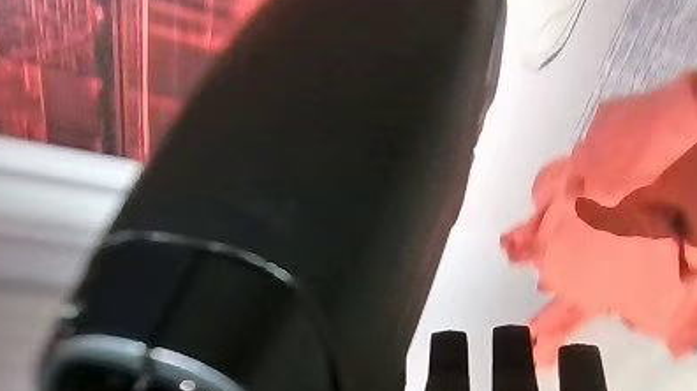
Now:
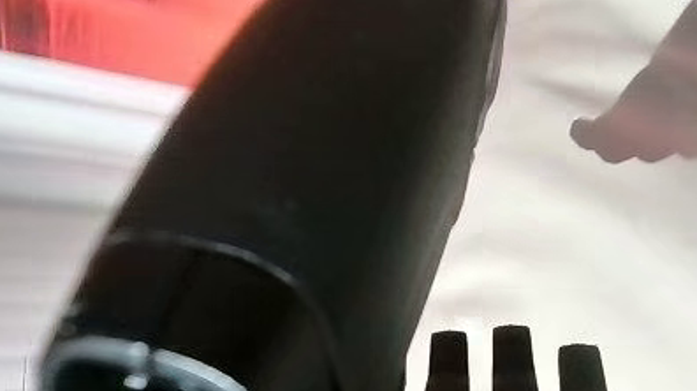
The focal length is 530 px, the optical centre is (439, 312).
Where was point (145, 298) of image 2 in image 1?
on the gripper
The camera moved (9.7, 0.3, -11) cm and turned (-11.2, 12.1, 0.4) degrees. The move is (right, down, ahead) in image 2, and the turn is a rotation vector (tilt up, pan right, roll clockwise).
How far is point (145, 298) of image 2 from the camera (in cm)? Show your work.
In image 1: it moves with the camera, so can't triangulate
Depth by eye ≈ 5.5 cm
